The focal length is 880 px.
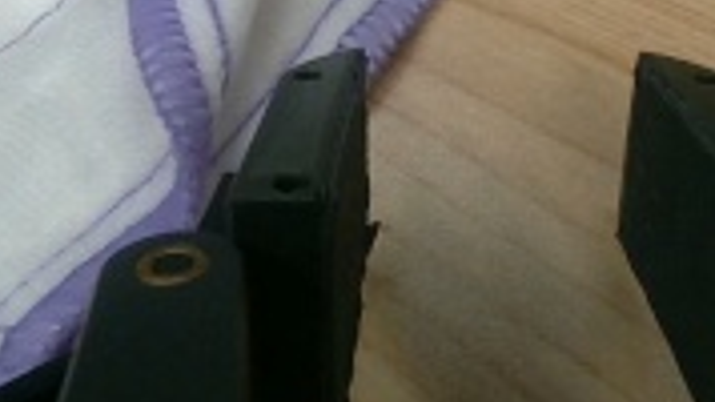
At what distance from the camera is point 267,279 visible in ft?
0.247

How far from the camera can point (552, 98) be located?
0.125 m

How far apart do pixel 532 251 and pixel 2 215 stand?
0.072 meters

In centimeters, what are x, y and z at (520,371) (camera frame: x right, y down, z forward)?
(2.0, 2.1, 11.0)

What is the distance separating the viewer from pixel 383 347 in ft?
0.370

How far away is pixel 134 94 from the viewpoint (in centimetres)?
12.9

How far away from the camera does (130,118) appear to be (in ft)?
0.419

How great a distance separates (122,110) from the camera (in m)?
0.128

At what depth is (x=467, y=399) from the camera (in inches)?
4.31

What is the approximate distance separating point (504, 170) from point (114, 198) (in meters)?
0.054

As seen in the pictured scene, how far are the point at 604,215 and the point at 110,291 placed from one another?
2.78 inches

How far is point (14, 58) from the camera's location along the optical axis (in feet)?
0.438

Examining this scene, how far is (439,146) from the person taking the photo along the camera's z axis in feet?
0.404

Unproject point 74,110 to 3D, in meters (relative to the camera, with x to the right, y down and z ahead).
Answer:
(-0.041, -0.013, 0.129)

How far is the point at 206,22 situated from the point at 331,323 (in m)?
0.053

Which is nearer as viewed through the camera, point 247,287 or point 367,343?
point 247,287

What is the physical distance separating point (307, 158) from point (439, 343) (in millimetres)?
42

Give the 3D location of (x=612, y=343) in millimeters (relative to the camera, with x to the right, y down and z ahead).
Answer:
(32, 18, 110)

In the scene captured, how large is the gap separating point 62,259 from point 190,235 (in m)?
0.051
